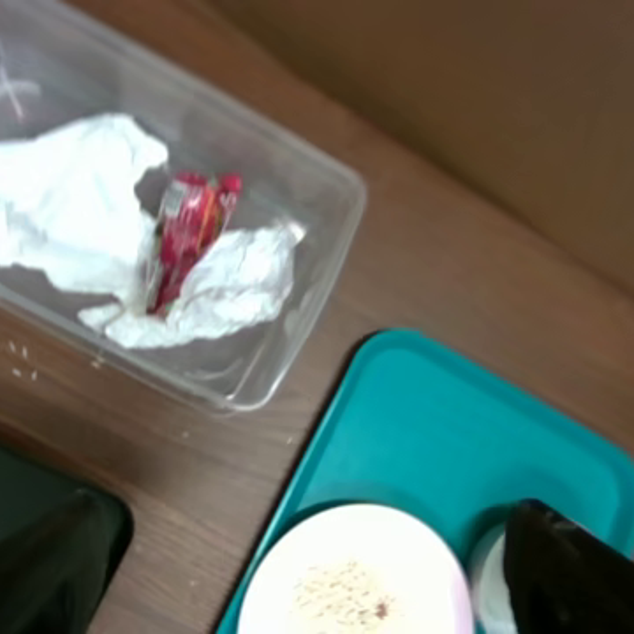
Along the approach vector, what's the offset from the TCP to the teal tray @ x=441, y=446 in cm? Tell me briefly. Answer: Estimated 32.4 cm.
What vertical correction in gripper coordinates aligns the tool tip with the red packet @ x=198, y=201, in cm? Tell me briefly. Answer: Go 4.4 cm down.
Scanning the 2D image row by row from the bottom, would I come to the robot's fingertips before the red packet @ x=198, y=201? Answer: Yes.
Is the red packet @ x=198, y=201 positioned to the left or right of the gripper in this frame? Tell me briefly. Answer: I'm going with left.
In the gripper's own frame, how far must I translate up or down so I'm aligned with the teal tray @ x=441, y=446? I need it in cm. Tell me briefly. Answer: Move the gripper 24.4 cm down.
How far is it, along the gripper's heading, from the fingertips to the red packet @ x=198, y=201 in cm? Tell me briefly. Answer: It's 37.7 cm.
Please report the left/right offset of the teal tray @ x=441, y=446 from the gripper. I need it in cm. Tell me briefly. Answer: It comes to 11.4 cm right.
